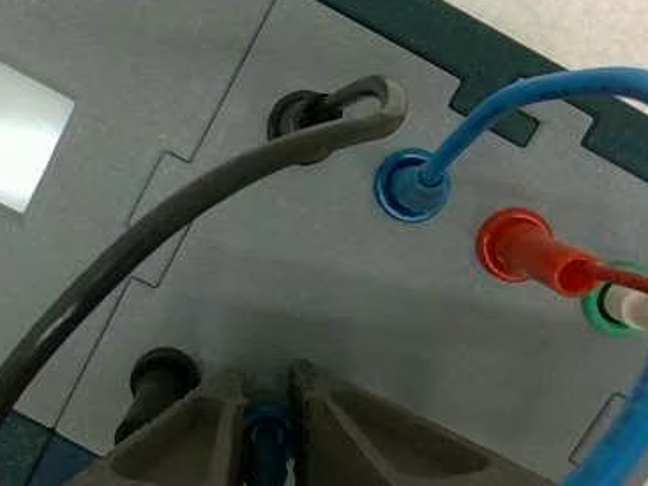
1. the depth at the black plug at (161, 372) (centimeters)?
Estimated at 13.9 cm.
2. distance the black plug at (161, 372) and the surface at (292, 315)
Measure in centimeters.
Just about 2.7 cm.
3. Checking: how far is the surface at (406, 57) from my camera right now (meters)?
0.140 m, roughly.
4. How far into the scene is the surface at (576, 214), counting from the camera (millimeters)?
Roughly 147 mm from the viewpoint.
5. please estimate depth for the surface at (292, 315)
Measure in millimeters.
It's 146 mm away.
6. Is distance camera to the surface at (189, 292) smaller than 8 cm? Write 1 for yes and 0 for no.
0
